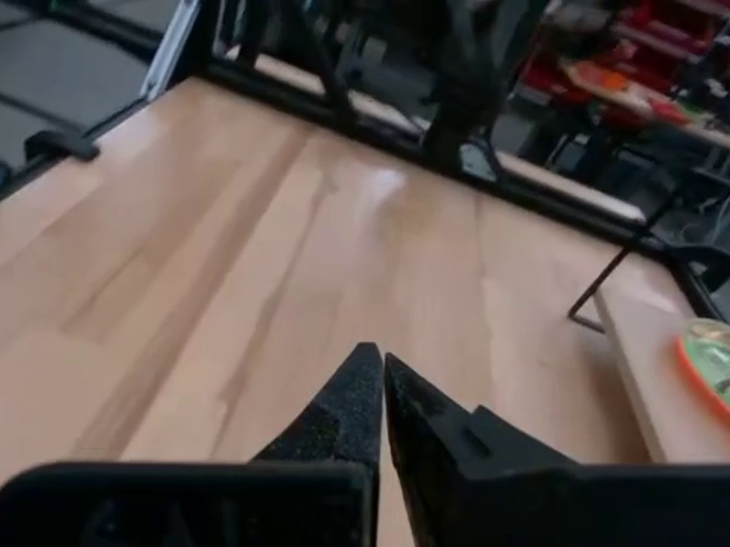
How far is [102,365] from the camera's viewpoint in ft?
0.951

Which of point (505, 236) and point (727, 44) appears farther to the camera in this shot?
point (727, 44)

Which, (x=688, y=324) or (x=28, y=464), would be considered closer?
(x=28, y=464)

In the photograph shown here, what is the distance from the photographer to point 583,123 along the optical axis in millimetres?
3013

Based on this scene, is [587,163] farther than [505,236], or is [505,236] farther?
[587,163]

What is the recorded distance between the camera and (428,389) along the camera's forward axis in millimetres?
83

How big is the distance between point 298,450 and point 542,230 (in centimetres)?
66.5

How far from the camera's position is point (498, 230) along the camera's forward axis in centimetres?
62.7

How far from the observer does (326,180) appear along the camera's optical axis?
570 mm

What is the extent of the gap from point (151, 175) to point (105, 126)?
9.5 cm

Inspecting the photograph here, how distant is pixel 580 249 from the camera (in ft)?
2.201

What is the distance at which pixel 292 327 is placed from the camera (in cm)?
37.5

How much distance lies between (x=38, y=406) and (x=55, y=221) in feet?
0.558

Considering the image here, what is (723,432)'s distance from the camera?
15.53 inches

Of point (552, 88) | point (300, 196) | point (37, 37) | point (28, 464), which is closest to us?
point (28, 464)

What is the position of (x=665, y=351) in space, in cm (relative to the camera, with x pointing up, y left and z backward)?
(-6.9, -26.4, -45.5)

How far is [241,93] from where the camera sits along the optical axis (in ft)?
2.196

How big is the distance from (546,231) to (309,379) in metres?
0.452

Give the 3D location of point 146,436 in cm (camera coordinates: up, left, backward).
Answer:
(-9.3, 12.4, -26.8)

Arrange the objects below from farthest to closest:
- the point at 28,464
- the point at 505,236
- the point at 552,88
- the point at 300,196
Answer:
the point at 552,88, the point at 505,236, the point at 300,196, the point at 28,464

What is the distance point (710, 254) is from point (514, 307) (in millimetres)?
393

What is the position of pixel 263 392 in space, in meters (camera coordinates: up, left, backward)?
(-0.079, 0.067, -0.321)

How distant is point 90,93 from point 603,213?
2400mm
